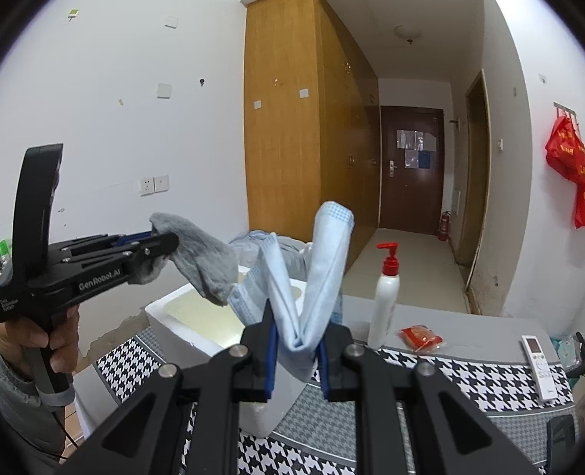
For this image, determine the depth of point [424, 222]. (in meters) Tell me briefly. The z-distance from the camera to point [424, 222] is 3.41 m.
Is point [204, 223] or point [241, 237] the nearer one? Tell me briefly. Of point [204, 223] and point [241, 237], the shallower in depth is point [204, 223].
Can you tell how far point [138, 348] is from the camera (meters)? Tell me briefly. Point [138, 348] has a depth from the camera of 0.38 m.
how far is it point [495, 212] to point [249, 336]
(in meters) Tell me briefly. Measured in 3D, the distance from point [495, 212] to point [249, 336] is 1.96 m.
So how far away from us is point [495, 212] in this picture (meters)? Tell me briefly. Relative to the camera, point [495, 212] sits at a depth of 1.27 m.
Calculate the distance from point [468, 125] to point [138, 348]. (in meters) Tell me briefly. The 3D distance between point [468, 125] and point [138, 348] comes to 3.17 m.
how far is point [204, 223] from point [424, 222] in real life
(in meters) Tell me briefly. Point [424, 222] and point [204, 223] sit about 3.36 m from each other.
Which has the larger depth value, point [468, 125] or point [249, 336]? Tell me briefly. From the camera's viewpoint, the farther of point [468, 125] and point [249, 336] is point [468, 125].
